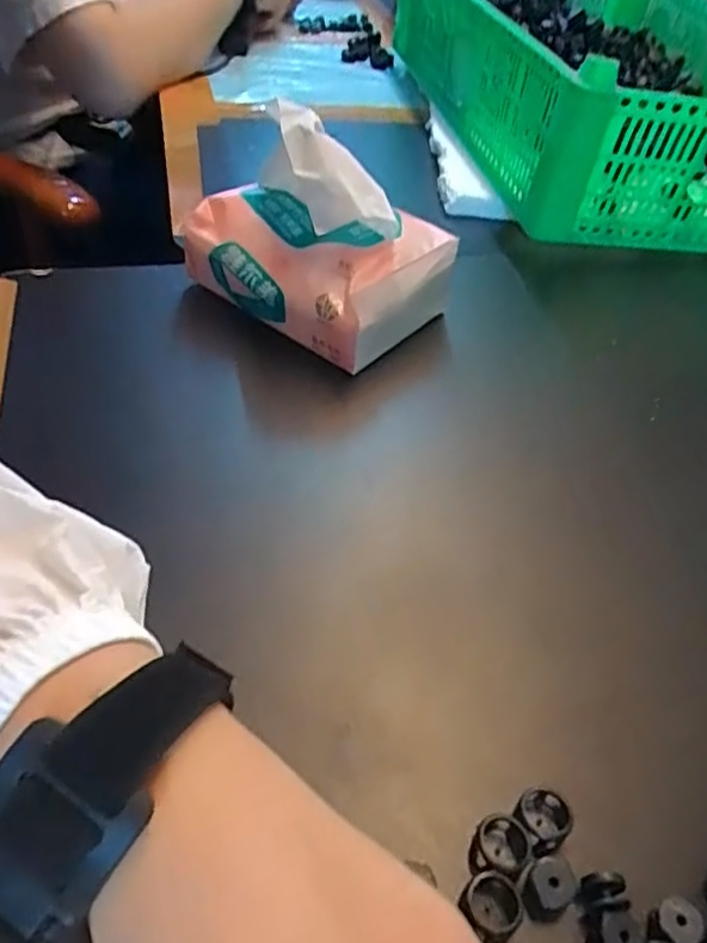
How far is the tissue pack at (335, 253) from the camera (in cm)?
39.7
